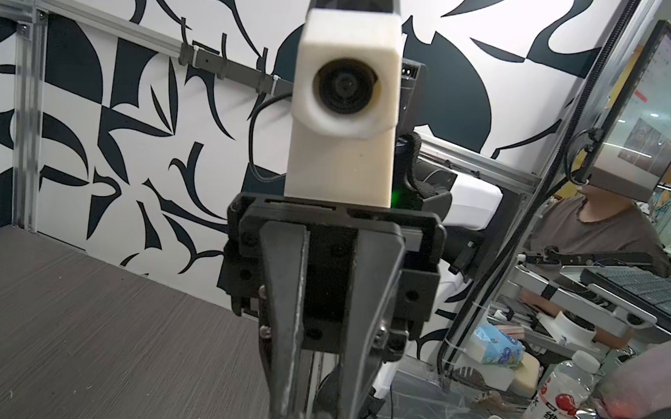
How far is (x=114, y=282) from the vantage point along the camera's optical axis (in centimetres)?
68.9

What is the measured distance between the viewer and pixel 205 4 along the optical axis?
0.67 meters

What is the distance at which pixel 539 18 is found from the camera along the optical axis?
66.0cm

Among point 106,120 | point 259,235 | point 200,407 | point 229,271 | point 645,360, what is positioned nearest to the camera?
point 259,235

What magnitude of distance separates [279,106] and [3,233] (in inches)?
25.18

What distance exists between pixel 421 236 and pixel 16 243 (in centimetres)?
87.6

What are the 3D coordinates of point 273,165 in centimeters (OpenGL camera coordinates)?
(-13.1, 8.5, -73.8)

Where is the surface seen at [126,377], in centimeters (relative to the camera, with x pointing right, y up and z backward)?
(-32.5, -24.4, -51.3)

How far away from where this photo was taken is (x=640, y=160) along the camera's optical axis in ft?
2.11

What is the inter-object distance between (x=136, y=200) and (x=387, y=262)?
0.79 meters

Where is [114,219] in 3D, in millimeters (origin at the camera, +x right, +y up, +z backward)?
(-515, -22, -785)

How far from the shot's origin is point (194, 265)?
807mm

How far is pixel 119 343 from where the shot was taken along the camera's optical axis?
56.3cm

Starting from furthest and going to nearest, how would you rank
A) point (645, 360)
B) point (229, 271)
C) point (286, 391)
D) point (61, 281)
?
1. point (645, 360)
2. point (61, 281)
3. point (229, 271)
4. point (286, 391)

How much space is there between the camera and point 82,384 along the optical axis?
0.48 metres

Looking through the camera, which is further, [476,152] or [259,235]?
[476,152]

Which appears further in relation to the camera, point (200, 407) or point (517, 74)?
point (517, 74)

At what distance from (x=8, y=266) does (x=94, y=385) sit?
33.2 centimetres

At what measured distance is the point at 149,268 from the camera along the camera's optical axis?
32.05 inches

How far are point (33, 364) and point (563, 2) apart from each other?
39.11 inches

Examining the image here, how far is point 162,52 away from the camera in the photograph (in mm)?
690

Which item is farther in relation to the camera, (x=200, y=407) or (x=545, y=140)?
(x=545, y=140)

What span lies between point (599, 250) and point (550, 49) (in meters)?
0.87
